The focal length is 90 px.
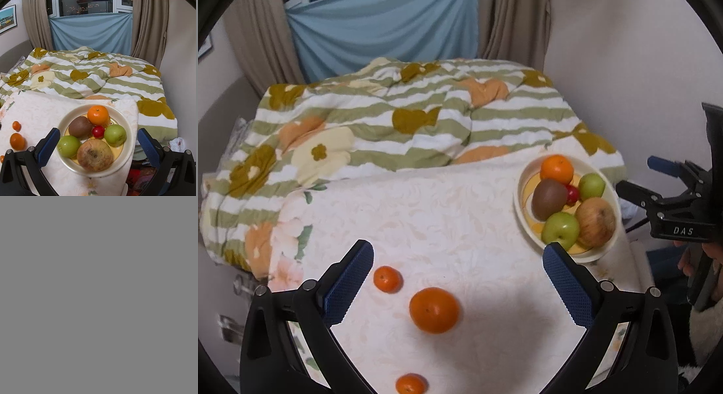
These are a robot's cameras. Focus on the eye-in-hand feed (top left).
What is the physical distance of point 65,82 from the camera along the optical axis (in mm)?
701

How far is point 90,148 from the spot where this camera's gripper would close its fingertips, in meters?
0.057

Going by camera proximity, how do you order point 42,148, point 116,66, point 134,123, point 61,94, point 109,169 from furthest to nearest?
point 116,66
point 61,94
point 134,123
point 109,169
point 42,148

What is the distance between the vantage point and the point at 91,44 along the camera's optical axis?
1.291 meters

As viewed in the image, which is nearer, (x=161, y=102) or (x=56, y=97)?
(x=56, y=97)

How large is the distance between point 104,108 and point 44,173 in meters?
0.252

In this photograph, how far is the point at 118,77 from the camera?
74.1 centimetres

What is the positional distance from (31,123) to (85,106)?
0.210 m

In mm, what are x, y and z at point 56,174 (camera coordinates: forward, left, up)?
(157, 107, -195)

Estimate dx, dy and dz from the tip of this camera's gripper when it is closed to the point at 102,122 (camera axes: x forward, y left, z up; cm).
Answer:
(10.0, -1.0, -1.8)

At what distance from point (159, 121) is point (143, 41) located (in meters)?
1.050

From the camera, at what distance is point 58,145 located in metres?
0.177

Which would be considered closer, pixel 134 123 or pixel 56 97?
pixel 134 123

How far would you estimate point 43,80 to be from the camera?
0.715 meters

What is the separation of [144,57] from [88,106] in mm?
1240

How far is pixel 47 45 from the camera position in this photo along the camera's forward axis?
1.209 metres

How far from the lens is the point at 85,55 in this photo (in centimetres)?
100.1

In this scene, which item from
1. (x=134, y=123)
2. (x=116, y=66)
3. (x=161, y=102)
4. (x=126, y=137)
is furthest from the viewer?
(x=116, y=66)

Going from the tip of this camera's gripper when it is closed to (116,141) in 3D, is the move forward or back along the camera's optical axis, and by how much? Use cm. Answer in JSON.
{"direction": "forward", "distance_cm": 5.8}

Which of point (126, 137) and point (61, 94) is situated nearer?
point (126, 137)

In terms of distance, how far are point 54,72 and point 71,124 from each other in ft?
2.245

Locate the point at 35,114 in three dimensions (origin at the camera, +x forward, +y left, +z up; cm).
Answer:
(28.5, 23.5, -6.0)

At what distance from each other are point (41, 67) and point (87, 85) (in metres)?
0.643

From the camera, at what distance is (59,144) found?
0.176 m

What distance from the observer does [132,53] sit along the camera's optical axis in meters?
1.167

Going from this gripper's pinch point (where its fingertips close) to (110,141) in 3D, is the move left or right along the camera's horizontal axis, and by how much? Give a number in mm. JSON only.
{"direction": "right", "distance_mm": 27}

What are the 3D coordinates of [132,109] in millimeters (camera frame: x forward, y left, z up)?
(280, -110, -36)
